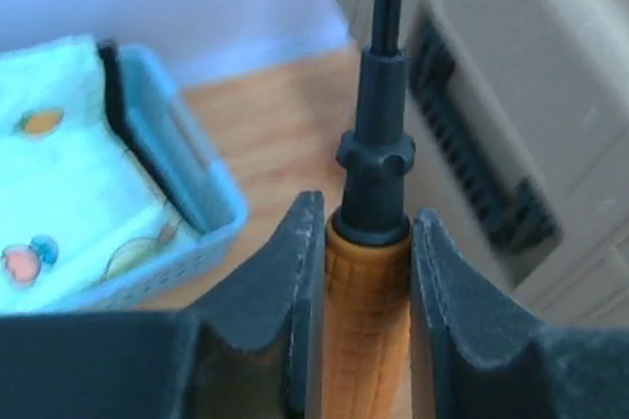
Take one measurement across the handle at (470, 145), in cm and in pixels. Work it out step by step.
Actual span ≈ 14.2 cm
Opposite edges: (414, 49), (530, 245)
Apparent span = sqrt((530 - 414)^2 + (245 - 49)^2) = 228 px
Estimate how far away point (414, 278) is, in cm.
9.4
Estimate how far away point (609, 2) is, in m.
0.26
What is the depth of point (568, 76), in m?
0.27
